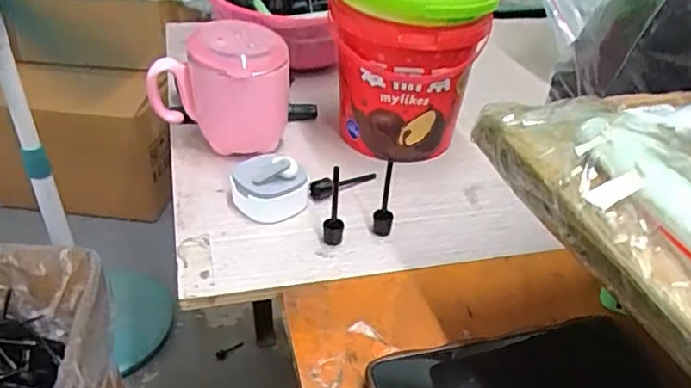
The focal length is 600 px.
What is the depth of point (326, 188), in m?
0.488
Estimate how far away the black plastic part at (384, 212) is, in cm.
44.0
